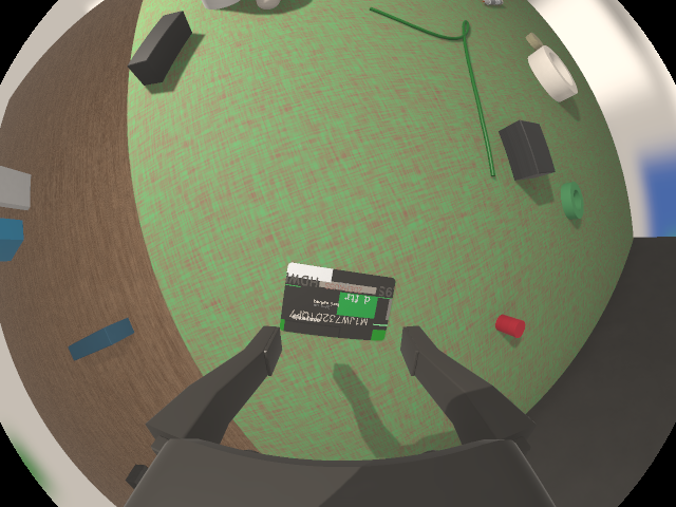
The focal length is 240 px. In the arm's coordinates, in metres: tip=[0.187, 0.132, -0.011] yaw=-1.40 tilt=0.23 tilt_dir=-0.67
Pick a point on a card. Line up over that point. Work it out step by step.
Card: pixel (336, 303)
Where the gripper would land: (328, 311)
Error right in the image ~ 0.007 m
Error up in the image ~ 0.006 m
Image right, in the arm's axes = (cos(yaw), sin(yaw)) = (cos(-1.40), sin(-1.40)) = (0.170, -0.985)
Image up, in the arm's axes = (-sin(yaw), cos(yaw)) = (0.985, 0.170)
Move = error right * image right + error up * image up = 0.007 * (0.170, -0.985) + 0.006 * (0.985, 0.170) = (0.007, -0.006) m
Target = tip + move = (0.187, 0.132) + (0.007, -0.006) = (0.194, 0.126) m
Distance to move = sqrt(0.007**2 + (-0.006)**2) = 0.009 m
Lined up to begin with (within 0.02 m)? 0.009 < 0.02, so yes
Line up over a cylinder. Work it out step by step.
Cylinder: pixel (510, 325)
Where the gripper would land: (328, 311)
Error right in the image ~ 0.181 m
Error up in the image ~ -0.029 m
Image right, in the arm's axes = (cos(yaw), sin(yaw)) = (cos(-1.40), sin(-1.40)) = (0.170, -0.985)
Image up, in the arm's axes = (-sin(yaw), cos(yaw)) = (0.985, 0.170)
Move = error right * image right + error up * image up = 0.181 * (0.170, -0.985) + (-0.029) * (0.985, 0.170) = (0.002, -0.183) m
Target = tip + move = (0.187, 0.132) + (0.002, -0.183) = (0.189, -0.051) m
Distance to move = sqrt(0.002**2 + (-0.183)**2) = 0.183 m
Lined up to begin with (within 0.02 m)? 0.183 >= 0.02, so no
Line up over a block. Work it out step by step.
Block: pixel (526, 150)
Where the gripper would land: (328, 311)
Error right in the image ~ 0.208 m
Error up in the image ~ 0.154 m
Image right, in the arm's axes = (cos(yaw), sin(yaw)) = (cos(-1.40), sin(-1.40)) = (0.170, -0.985)
Image up, in the arm's axes = (-sin(yaw), cos(yaw)) = (0.985, 0.170)
Move = error right * image right + error up * image up = 0.208 * (0.170, -0.985) + 0.154 * (0.985, 0.170) = (0.187, -0.179) m
Target = tip + move = (0.187, 0.132) + (0.187, -0.179) = (0.374, -0.047) m
Distance to move = sqrt(0.187**2 + (-0.179)**2) = 0.259 m
Lined up to begin with (within 0.02 m)? 0.259 >= 0.02, so no
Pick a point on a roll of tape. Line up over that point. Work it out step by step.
Roll of tape: pixel (569, 202)
Where the gripper would land: (328, 311)
Error right in the image ~ 0.343 m
Error up in the image ~ 0.115 m
Image right, in the arm's axes = (cos(yaw), sin(yaw)) = (cos(-1.40), sin(-1.40)) = (0.170, -0.985)
Image up, in the arm's axes = (-sin(yaw), cos(yaw)) = (0.985, 0.170)
Move = error right * image right + error up * image up = 0.343 * (0.170, -0.985) + 0.115 * (0.985, 0.170) = (0.172, -0.318) m
Target = tip + move = (0.187, 0.132) + (0.172, -0.318) = (0.359, -0.186) m
Distance to move = sqrt(0.172**2 + (-0.318)**2) = 0.362 m
Lined up to begin with (within 0.02 m)? 0.362 >= 0.02, so no
